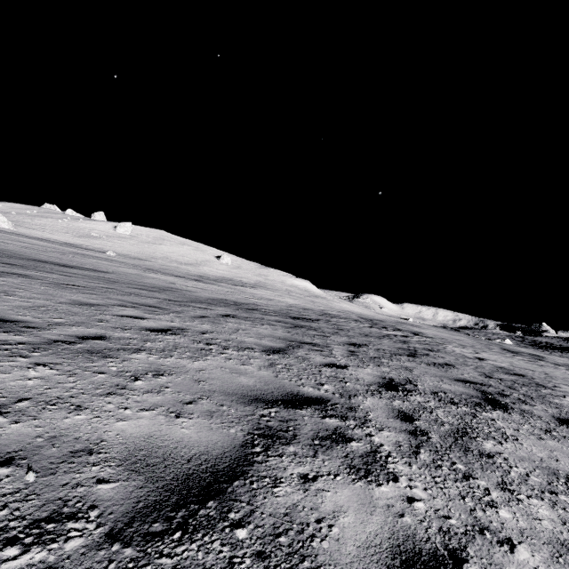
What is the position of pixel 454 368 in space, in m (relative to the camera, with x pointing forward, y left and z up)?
(8.60, -5.15, -2.54)

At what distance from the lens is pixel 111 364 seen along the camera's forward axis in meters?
2.99

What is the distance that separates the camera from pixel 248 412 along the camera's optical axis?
2602mm

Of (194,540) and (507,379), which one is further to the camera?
(507,379)

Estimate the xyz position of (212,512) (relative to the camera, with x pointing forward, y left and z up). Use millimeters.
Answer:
(1410, 355, -1130)

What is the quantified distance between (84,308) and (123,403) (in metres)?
4.16

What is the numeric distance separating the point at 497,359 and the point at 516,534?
58.0ft

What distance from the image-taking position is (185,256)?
2557 inches

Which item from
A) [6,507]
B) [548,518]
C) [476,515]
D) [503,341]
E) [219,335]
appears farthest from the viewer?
[503,341]

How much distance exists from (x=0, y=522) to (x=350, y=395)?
3.41m

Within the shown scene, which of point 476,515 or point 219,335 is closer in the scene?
point 476,515

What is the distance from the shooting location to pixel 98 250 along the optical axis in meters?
44.2

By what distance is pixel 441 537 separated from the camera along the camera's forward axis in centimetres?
159

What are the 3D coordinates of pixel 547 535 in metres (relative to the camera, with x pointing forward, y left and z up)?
(1.80, -1.67, -1.59)

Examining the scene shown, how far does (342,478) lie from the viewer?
1.92 metres

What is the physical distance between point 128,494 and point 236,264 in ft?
253

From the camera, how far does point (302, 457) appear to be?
207cm

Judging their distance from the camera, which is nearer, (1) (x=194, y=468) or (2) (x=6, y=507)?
(2) (x=6, y=507)

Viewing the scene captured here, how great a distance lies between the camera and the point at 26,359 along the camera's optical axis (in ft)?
8.70

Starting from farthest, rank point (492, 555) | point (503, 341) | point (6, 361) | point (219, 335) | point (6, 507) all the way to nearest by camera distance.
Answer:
point (503, 341)
point (219, 335)
point (6, 361)
point (492, 555)
point (6, 507)

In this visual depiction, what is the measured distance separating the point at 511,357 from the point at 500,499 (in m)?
23.7

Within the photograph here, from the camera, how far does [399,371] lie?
6.28m

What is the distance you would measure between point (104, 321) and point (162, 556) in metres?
4.56
